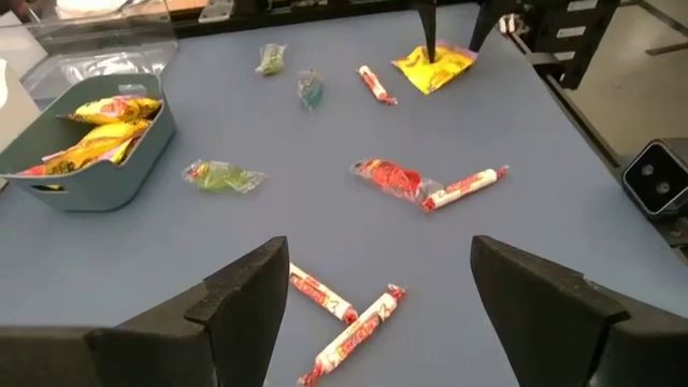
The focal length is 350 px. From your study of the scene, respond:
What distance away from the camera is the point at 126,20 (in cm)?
46.8

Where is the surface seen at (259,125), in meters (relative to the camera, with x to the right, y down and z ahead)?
(-0.097, -0.080, 0.388)

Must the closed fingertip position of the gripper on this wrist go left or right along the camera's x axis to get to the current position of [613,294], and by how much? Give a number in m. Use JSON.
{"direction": "right", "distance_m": 0.042}

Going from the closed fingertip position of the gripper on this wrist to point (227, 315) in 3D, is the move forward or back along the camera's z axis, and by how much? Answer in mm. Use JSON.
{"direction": "back", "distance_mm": 44}

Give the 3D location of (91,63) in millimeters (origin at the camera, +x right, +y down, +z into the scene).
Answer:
(-375, -196, 507)

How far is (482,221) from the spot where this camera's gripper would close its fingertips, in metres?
0.20

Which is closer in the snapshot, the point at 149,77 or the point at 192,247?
the point at 192,247

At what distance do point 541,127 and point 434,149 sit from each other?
11.2 cm

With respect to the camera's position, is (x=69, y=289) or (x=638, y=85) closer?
(x=69, y=289)

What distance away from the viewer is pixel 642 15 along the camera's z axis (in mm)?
2180

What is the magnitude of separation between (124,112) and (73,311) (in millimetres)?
191

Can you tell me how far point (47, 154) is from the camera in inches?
13.24

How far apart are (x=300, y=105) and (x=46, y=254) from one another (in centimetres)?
27.9

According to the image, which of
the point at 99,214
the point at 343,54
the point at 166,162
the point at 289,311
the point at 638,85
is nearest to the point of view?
the point at 289,311

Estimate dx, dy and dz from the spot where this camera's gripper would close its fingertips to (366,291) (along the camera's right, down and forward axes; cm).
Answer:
(0.4, 4.8, 13.9)

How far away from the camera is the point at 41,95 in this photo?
1.536 feet

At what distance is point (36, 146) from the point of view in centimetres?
32.6

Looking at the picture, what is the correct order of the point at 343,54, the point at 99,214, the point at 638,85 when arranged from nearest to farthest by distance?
1. the point at 99,214
2. the point at 343,54
3. the point at 638,85

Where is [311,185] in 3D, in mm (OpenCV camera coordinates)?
(-32, -11, 321)

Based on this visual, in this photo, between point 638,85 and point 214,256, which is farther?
point 638,85

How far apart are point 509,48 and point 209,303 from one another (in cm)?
49.6

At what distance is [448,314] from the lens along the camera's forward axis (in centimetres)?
23.3

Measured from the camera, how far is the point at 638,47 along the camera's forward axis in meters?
1.94

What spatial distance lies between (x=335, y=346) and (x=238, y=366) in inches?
6.21

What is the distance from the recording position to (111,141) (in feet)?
1.09

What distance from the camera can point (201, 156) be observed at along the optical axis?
0.36m
